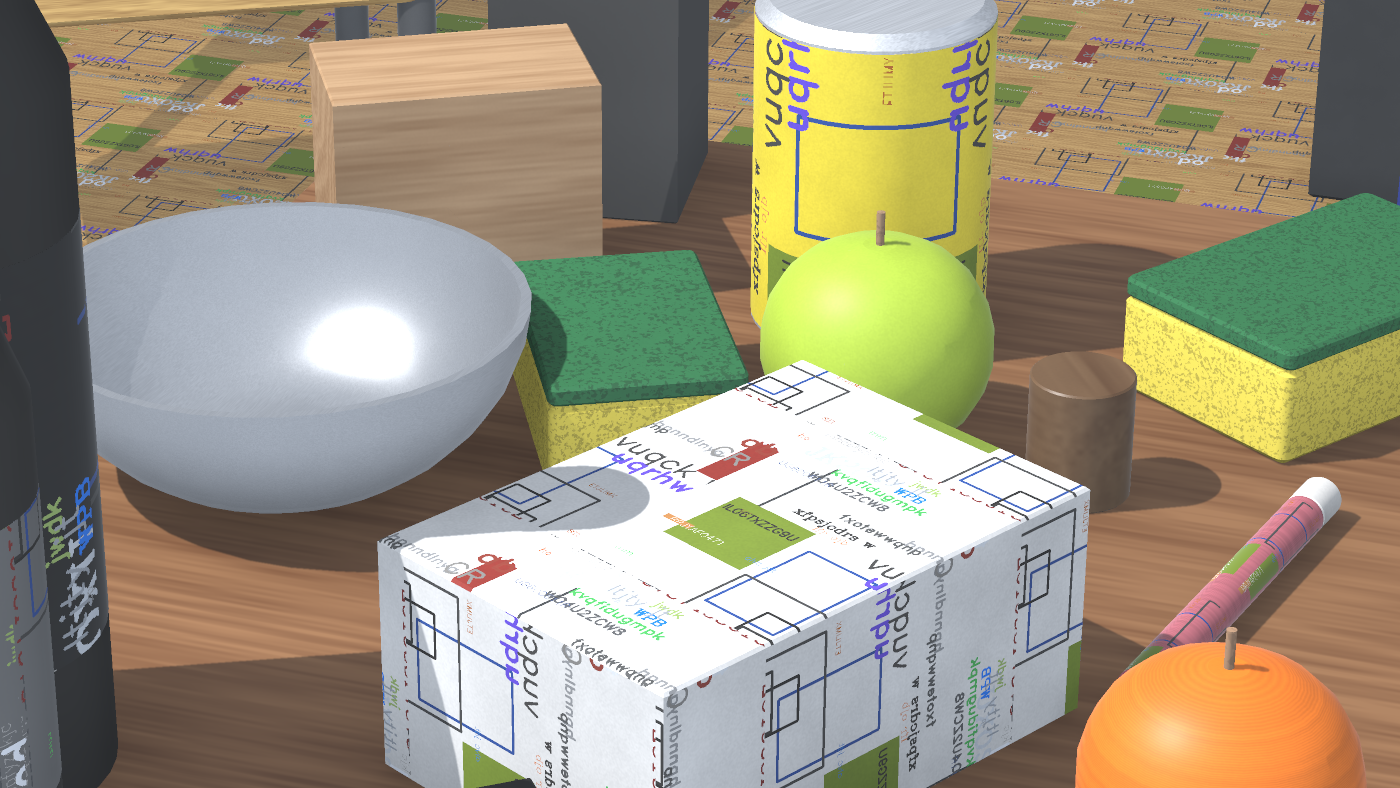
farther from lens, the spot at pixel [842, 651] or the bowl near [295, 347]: the bowl near [295, 347]
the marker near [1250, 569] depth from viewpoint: 40.8 inches
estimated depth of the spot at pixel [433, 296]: 45.1 inches
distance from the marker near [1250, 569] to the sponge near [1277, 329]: 4.1 inches
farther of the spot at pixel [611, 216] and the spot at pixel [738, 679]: the spot at pixel [611, 216]
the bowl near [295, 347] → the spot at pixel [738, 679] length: 12.2 inches
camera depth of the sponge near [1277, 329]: 43.8 inches
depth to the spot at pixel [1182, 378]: 44.8 inches
